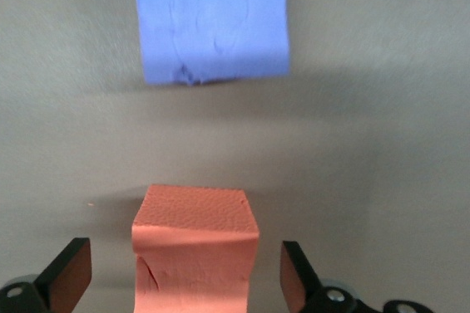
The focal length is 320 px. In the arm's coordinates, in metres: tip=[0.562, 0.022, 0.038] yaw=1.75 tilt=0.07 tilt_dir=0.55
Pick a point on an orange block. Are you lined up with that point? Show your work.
Orange block: at (195, 266)
Spot straight below the gripper: (186, 258)
Offset right in the picture ≈ 0.006 m
Offset up in the picture ≈ 0.004 m
Picture right, in the arm's axes = (cos(yaw), sin(yaw)) = (cos(1.75), sin(1.75)) = (-0.178, 0.984)
Picture up, in the arm's axes = (-sin(yaw), cos(yaw)) = (-0.984, -0.178)
Move = offset right × picture right + offset up × picture up = 0.006 × (-0.178, 0.984) + 0.004 × (-0.984, -0.178) = (-0.005, 0.005) m
Goal = tip + move = (0.562, 0.022) + (-0.005, 0.005) = (0.557, 0.027) m
Length of the move = √((-0.005)² + 0.005²) = 0.007 m
Lined up (within 0.02 m)? 0.007 < 0.02, so yes
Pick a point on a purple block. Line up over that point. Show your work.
Purple block: at (208, 5)
Spot straight below the gripper: (186, 258)
Offset right in the picture ≈ 0.013 m
Offset up in the picture ≈ 0.119 m
Picture right, in the arm's axes = (cos(yaw), sin(yaw)) = (cos(1.75), sin(1.75)) = (-0.178, 0.984)
Picture up, in the arm's axes = (-sin(yaw), cos(yaw)) = (-0.984, -0.178)
Move = offset right × picture right + offset up × picture up = 0.013 × (-0.178, 0.984) + 0.119 × (-0.984, -0.178) = (-0.119, -0.008) m
Goal = tip + move = (0.562, 0.022) + (-0.119, -0.008) = (0.443, 0.014) m
Length of the move = √((-0.119)² + (-0.008)²) = 0.119 m
Already lined up (within 0.02 m)? 0.119 ≥ 0.02, so no
